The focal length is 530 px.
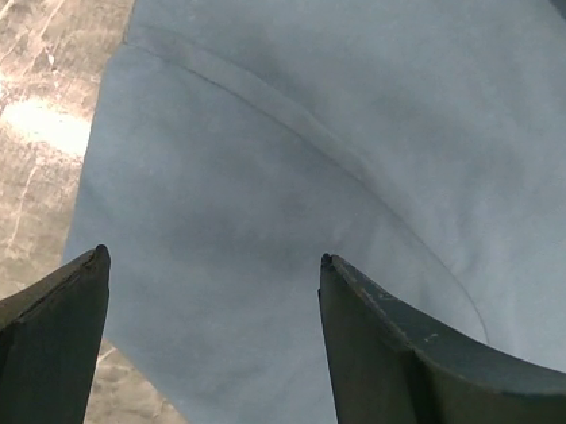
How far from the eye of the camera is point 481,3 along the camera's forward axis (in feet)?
0.658

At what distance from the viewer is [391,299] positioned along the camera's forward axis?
112 millimetres

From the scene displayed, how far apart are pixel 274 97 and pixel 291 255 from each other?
2.66 inches

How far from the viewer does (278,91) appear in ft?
0.656

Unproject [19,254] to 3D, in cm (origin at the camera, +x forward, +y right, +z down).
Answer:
(20.7, -10.7, 1.7)

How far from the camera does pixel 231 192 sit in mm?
212

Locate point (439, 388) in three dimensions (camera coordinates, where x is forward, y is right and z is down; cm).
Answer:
(6.6, 1.9, 2.1)

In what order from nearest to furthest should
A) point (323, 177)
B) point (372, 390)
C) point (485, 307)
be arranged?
1. point (372, 390)
2. point (323, 177)
3. point (485, 307)

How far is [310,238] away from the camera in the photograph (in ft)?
0.740

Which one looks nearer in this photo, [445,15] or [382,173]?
[445,15]

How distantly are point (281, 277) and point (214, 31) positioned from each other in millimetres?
105

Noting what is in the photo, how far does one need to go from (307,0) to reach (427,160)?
0.081 m

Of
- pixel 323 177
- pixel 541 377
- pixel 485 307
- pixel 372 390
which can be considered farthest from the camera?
pixel 485 307

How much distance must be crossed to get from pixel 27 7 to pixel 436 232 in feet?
0.606

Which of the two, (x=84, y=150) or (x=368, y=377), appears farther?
(x=84, y=150)

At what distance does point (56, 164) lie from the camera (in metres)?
0.196

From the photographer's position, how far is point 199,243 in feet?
0.716

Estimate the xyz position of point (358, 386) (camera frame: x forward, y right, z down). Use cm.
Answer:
(10.7, 1.5, 3.5)

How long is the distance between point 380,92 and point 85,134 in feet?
0.374

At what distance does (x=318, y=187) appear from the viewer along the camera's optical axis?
0.218m

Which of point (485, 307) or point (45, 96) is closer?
point (45, 96)

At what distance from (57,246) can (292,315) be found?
105 millimetres

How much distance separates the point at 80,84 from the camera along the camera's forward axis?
18.8cm
